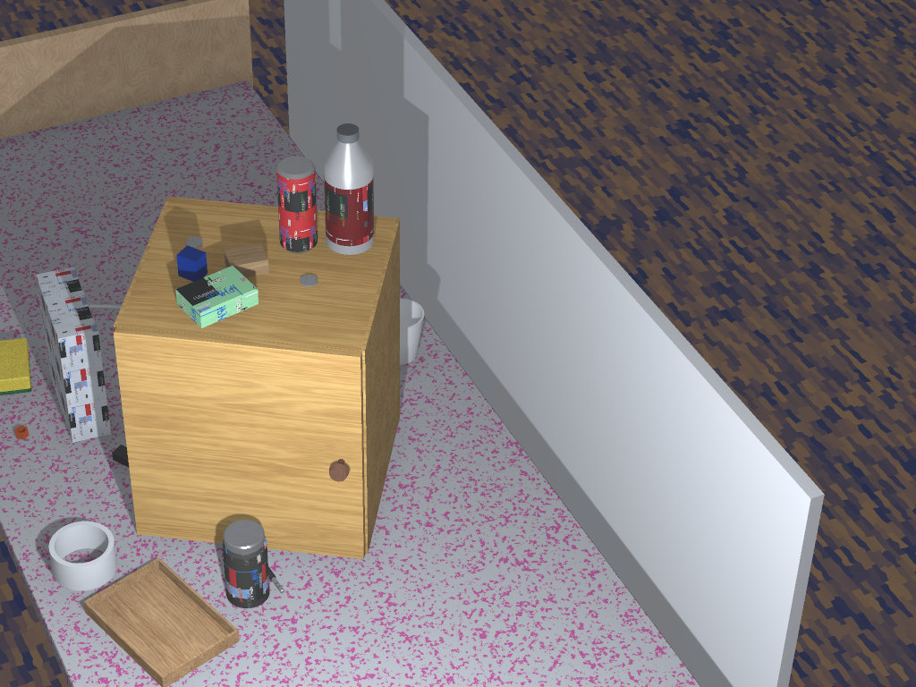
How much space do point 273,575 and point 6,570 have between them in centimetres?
113.4

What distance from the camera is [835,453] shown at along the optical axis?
4115 mm

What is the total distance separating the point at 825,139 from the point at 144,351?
8.875 ft

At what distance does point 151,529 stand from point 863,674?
1435 mm

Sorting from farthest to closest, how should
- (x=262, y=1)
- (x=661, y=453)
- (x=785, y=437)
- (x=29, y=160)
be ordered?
(x=262, y=1)
(x=785, y=437)
(x=29, y=160)
(x=661, y=453)

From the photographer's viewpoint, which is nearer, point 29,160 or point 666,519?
point 666,519

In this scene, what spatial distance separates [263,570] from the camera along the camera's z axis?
2.789m

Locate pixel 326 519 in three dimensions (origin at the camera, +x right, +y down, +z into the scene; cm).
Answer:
(-18.6, 24.9, 285.7)

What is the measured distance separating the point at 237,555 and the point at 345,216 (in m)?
0.489

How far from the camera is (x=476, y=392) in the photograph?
3189 mm

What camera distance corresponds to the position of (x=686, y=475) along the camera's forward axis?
2801 mm

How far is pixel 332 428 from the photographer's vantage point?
2744 millimetres

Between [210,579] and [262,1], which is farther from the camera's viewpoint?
[262,1]

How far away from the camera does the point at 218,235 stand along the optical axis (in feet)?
9.369

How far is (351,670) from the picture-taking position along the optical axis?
2.742 metres

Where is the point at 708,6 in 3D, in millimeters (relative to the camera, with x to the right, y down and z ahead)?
(682, -916, 5482)

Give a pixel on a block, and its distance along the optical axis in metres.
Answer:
[248,259], 2.775 metres

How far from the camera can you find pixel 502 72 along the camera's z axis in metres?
5.205
